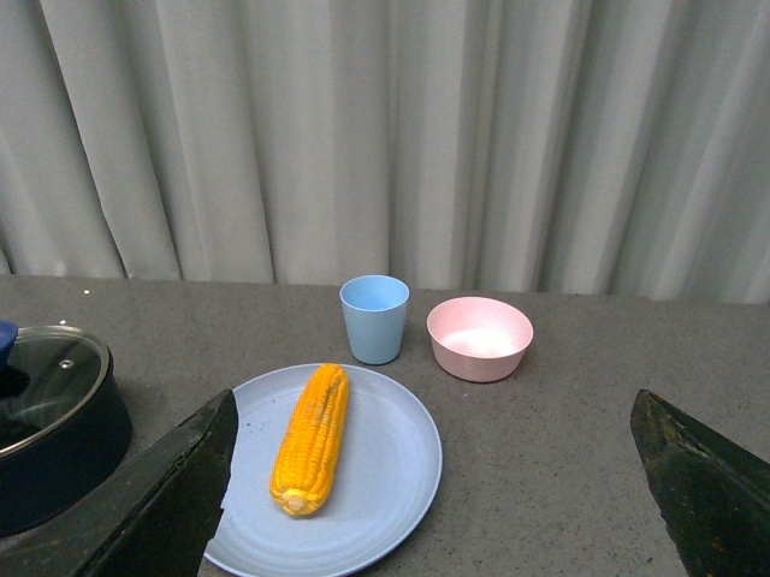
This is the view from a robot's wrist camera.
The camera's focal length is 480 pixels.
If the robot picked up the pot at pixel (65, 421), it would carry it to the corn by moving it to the right in the frame.
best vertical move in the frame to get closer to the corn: down
